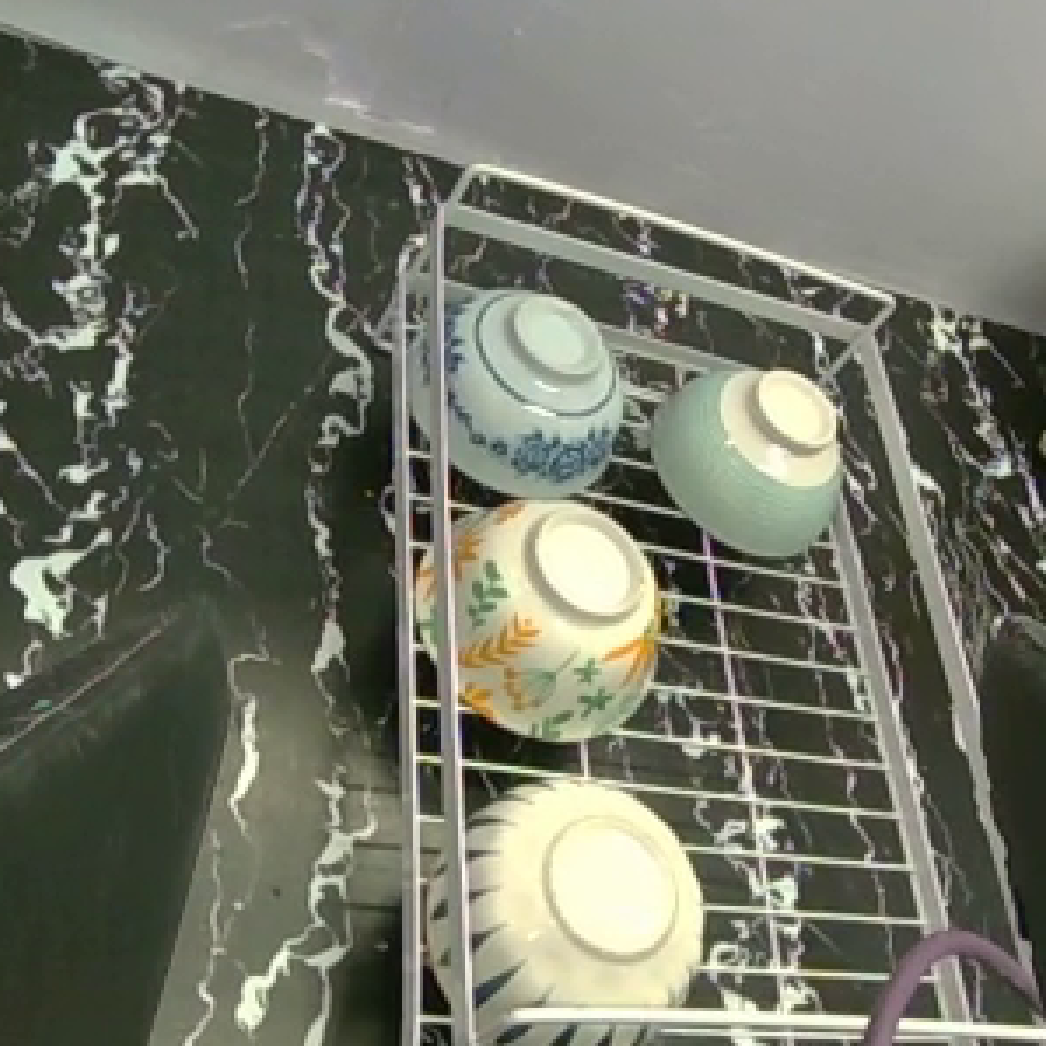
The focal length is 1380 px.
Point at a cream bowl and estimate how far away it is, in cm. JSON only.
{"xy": [582, 879], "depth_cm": 50.8}
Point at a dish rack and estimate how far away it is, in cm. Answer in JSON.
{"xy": [767, 746], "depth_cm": 71.1}
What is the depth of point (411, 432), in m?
0.711
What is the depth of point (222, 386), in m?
0.683
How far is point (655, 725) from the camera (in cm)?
68.5
